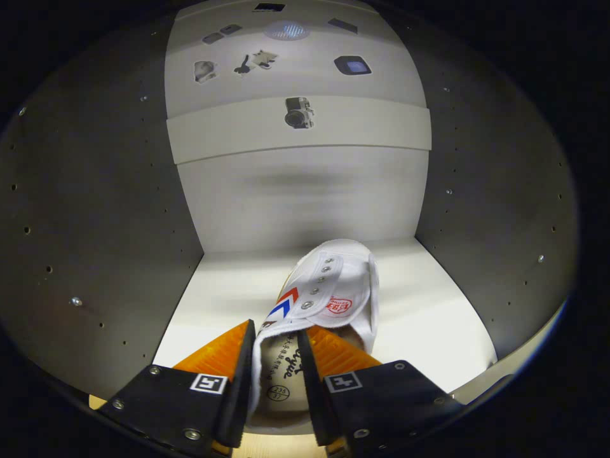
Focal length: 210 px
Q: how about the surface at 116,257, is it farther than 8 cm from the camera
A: Yes
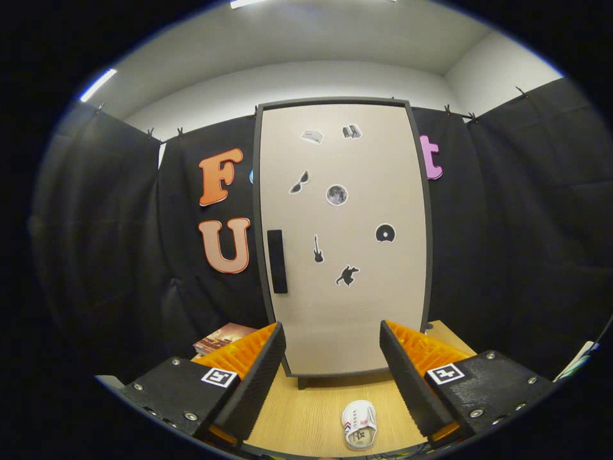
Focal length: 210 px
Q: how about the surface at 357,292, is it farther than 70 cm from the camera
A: No
